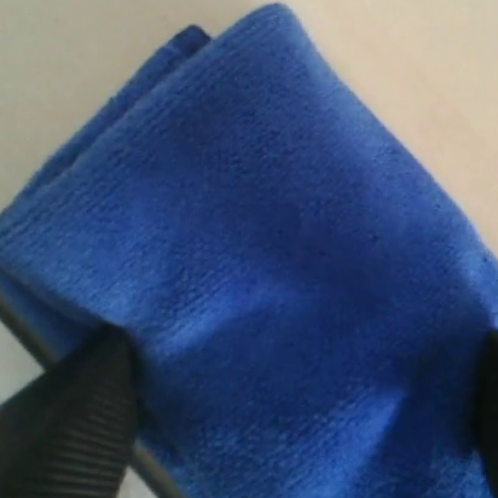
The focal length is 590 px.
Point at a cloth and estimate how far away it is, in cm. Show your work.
Location: (290, 252)
Edges: (148, 445), (443, 191)
Size in the image = sqrt((443 - 148)^2 + (445 - 191)^2) = 389 px
Actual size: about 7.3 cm
Distance from the camera = focal length * actual size / size in the image = 590 * 7.3 / 389 = 11.1 cm
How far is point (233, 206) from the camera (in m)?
0.105
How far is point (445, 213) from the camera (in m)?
0.118
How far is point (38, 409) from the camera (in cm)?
8.6
